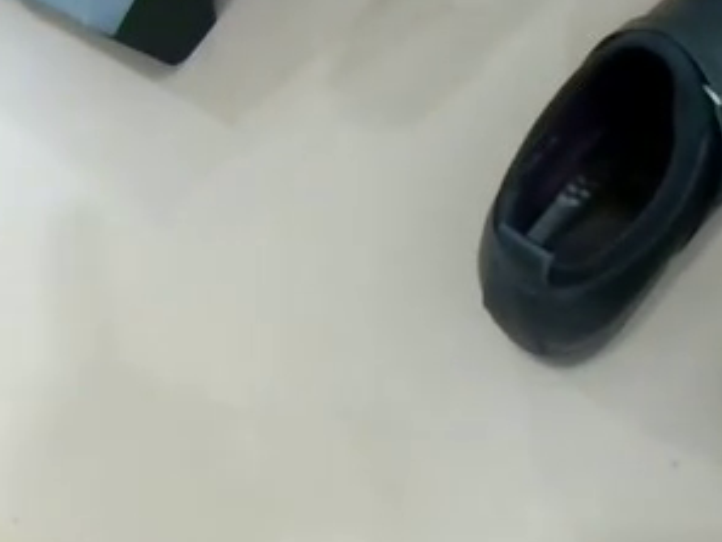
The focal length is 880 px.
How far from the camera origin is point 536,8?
47.3 centimetres

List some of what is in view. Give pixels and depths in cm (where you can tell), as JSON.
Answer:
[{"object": "single shoe", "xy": [650, 147]}, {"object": "table", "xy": [149, 411], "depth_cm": 45.7}]

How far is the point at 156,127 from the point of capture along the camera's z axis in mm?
519

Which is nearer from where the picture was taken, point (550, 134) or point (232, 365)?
point (550, 134)

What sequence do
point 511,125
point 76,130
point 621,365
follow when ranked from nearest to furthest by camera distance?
point 621,365 → point 511,125 → point 76,130

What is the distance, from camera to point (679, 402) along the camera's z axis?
382mm

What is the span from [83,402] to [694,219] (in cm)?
33.0

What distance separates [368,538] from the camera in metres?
0.401

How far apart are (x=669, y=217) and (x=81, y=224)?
1.111 feet

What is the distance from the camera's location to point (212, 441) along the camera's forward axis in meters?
0.441

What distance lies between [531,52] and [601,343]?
0.168 metres

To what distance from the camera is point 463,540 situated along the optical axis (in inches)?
15.29

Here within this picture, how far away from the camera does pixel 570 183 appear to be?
39.6 cm

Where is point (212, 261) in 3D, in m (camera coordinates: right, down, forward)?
(-0.081, -0.006, 0.476)

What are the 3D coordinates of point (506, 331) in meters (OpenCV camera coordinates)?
(0.064, 0.027, 0.385)

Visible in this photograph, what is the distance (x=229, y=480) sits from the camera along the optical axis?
1.414 feet

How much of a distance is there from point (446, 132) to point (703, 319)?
0.543 ft

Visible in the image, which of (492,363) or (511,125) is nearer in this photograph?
(492,363)
